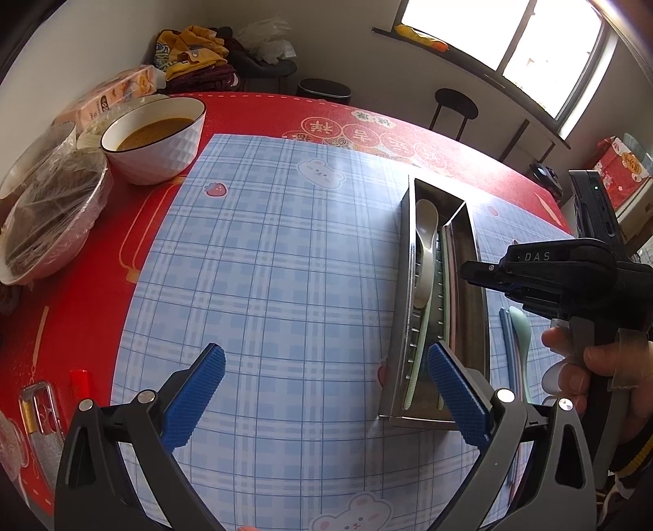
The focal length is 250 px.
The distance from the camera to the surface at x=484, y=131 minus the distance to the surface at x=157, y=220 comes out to 85.3 centimetres.
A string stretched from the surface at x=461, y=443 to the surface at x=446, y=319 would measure 13.2 centimetres.
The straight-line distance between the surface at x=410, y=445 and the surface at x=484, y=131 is 159.2 centimetres.
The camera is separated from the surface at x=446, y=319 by 23.7 centimetres.
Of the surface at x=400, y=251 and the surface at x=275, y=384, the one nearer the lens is the surface at x=275, y=384.
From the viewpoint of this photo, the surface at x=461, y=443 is 17.4 centimetres away.
